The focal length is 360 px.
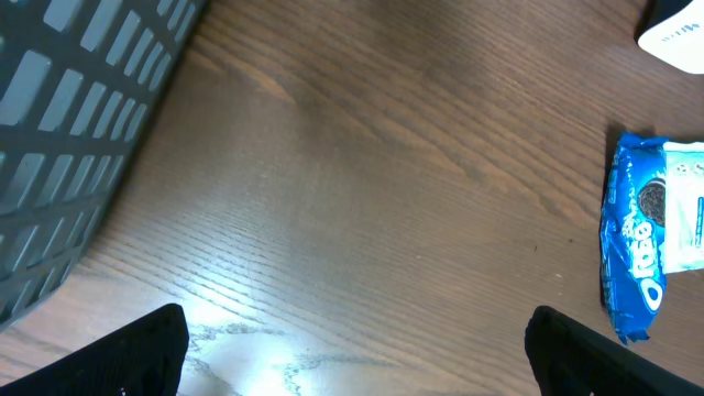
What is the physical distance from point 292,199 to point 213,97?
100 mm

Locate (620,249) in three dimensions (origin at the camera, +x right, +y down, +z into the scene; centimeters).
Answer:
(25.7, 4.8, 34.2)

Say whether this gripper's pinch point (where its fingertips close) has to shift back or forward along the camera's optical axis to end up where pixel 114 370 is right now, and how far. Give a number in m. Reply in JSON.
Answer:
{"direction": "back", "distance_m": 0.025}

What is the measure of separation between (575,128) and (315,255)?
276 mm

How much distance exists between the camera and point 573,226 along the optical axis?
1.147 feet

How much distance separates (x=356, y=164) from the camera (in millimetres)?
303

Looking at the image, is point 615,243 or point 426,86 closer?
point 426,86

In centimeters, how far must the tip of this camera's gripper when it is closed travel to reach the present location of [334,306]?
22.0

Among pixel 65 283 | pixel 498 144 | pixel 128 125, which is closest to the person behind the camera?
pixel 128 125

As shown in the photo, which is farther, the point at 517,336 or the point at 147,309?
the point at 517,336

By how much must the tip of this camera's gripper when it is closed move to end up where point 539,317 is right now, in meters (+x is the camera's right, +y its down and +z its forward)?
(0.048, -0.003, -0.004)

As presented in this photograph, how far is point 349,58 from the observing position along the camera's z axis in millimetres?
296

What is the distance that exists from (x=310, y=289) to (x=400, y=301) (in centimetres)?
8.2

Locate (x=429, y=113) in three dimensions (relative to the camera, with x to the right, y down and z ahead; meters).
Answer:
(0.066, -0.075, 0.312)

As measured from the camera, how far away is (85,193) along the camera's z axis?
8.61 inches

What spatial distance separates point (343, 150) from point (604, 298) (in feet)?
1.000

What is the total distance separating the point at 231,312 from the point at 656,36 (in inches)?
17.91

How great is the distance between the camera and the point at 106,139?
0.701 ft

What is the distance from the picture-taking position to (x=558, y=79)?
1.101ft

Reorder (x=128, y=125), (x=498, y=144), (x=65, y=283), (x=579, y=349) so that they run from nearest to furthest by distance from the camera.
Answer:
(x=579, y=349) < (x=128, y=125) < (x=65, y=283) < (x=498, y=144)

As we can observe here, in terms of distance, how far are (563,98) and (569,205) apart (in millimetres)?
103

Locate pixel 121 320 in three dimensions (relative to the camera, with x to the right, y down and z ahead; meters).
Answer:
(-0.181, 0.094, 0.274)

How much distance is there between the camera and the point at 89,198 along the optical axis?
0.752ft

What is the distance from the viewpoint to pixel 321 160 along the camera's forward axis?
29.7cm

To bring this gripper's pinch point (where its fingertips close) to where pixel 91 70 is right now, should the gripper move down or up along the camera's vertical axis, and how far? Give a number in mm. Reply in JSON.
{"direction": "up", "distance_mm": 95}

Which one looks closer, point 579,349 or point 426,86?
point 579,349

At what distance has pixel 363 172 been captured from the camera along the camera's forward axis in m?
0.304
